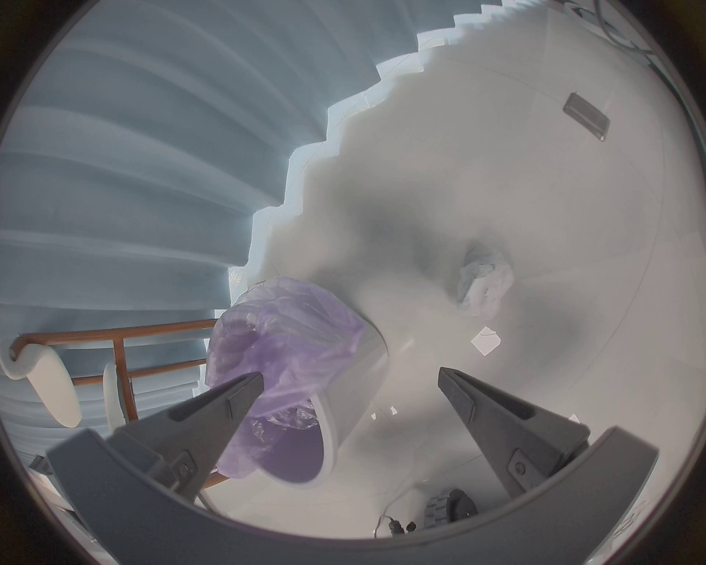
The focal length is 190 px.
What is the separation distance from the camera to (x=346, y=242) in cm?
40.1

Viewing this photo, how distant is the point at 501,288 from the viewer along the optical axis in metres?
0.231

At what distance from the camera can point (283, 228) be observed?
0.497 metres

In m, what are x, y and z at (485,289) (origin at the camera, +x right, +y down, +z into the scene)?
(0.179, 0.008, 0.222)

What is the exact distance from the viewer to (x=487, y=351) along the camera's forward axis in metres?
0.260

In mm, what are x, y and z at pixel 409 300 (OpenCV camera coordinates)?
(104, 31, 337)

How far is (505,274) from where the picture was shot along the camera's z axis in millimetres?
223

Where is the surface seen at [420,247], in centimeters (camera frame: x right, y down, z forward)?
(12.3, -6.4, 32.9)

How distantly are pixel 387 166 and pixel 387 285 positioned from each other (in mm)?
250

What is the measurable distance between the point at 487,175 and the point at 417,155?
14.0 cm

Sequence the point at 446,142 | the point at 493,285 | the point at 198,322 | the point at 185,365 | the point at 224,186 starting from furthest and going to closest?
1. the point at 185,365
2. the point at 198,322
3. the point at 224,186
4. the point at 446,142
5. the point at 493,285

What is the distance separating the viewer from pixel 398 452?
31.5 cm

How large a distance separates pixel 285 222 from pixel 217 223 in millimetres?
182

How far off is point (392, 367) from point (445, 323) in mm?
129

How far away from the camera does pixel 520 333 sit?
234 millimetres

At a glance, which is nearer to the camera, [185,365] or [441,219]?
[441,219]

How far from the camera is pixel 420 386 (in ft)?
1.031

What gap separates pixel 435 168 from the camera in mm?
310

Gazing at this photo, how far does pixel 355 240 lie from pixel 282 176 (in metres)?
0.273

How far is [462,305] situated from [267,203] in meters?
0.492

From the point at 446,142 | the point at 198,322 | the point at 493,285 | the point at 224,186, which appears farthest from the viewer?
the point at 198,322

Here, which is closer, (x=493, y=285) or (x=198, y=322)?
(x=493, y=285)

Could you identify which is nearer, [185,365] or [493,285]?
[493,285]
